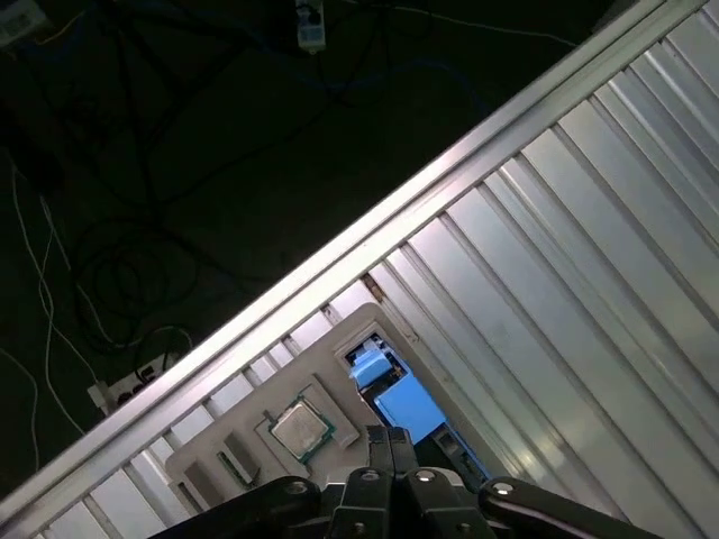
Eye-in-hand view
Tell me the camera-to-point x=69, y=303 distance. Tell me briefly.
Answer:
118.4 cm from the camera.
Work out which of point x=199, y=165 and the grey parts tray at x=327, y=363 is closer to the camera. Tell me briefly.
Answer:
I'd say the grey parts tray at x=327, y=363.
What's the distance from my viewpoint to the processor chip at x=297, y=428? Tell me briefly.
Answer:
Close to 32.8 cm.
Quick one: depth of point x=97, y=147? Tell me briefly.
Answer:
Depth: 118.9 cm.
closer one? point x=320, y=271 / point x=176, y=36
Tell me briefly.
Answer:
Point x=320, y=271, it seems.
